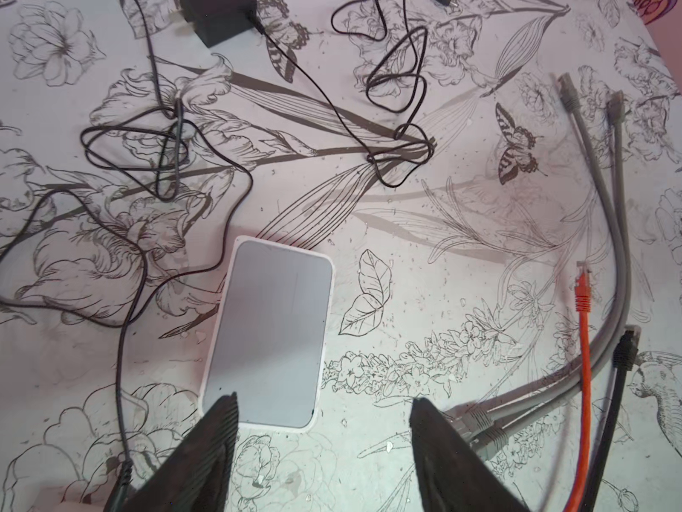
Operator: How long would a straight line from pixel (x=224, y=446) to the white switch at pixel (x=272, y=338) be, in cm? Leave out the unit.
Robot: 9.3
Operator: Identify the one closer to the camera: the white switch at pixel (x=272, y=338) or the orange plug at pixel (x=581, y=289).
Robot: white switch
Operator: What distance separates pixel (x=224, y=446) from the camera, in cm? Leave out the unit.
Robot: 8.2
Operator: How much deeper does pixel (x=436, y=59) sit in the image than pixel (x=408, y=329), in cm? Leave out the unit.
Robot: 7.5
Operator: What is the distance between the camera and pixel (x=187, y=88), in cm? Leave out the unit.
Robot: 21.2
